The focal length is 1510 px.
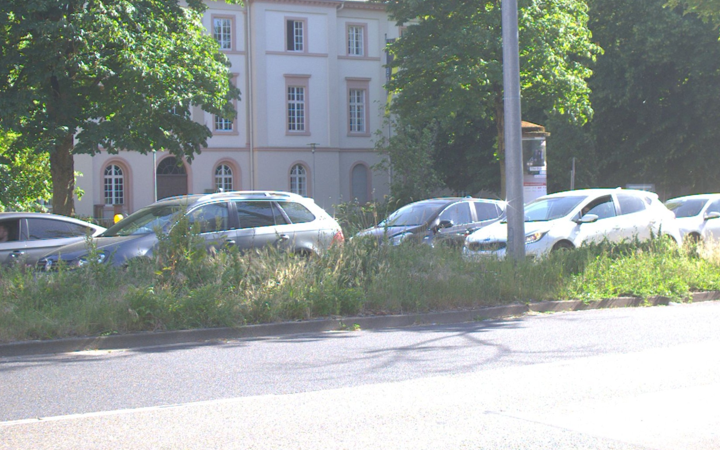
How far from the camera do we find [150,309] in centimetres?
1518

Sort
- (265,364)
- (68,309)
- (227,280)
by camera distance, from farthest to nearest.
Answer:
(227,280) > (68,309) > (265,364)

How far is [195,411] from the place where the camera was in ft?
35.4

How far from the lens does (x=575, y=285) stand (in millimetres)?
19542

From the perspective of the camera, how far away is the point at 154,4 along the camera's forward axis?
125ft

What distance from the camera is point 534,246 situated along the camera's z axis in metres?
20.1

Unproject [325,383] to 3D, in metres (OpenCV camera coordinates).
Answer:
(-0.29, 1.31, 12.51)

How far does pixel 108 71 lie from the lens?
1645 inches

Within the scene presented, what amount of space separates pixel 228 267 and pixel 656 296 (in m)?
6.34

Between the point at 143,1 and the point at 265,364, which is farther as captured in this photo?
the point at 143,1

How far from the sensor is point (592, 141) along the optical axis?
5667cm

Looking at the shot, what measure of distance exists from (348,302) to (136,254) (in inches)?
127

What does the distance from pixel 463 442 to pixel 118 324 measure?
6.28 metres

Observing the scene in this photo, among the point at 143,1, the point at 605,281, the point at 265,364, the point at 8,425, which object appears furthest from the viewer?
the point at 143,1

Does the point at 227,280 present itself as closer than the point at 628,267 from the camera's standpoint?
Yes

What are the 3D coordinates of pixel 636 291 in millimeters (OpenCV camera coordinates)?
(3654, 874, 19987)

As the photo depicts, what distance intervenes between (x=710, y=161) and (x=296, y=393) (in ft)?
158

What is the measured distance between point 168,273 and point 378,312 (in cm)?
248

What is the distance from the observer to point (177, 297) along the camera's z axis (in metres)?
15.6

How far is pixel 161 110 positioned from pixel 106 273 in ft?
63.8

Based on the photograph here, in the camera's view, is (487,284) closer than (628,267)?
Yes

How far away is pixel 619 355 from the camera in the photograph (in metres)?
14.4

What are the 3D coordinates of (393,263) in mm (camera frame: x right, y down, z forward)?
(401, 458, 18347)
